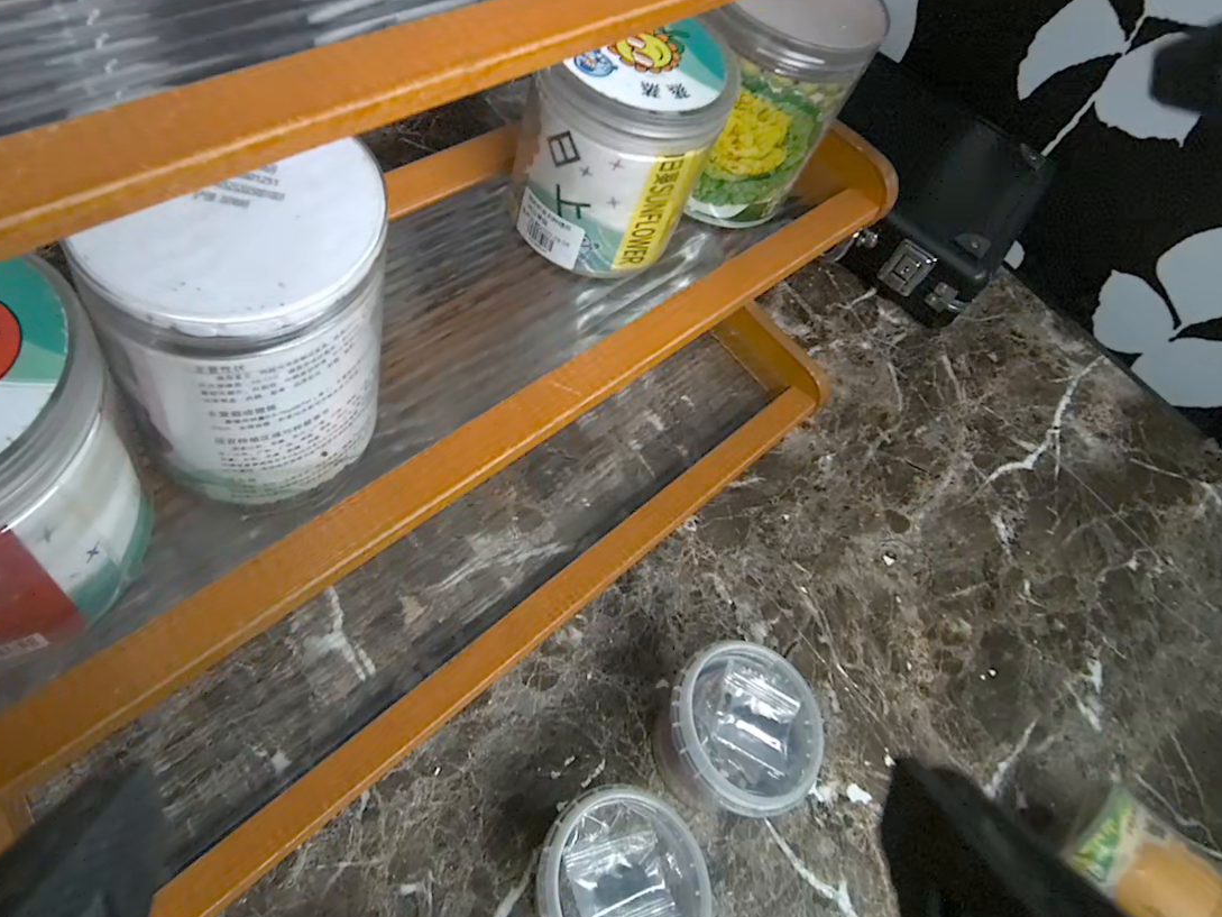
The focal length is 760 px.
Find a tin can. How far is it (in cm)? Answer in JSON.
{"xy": [628, 110], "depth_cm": 28.3}
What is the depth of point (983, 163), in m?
0.640
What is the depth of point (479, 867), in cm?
34.8
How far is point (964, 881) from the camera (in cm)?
8.4
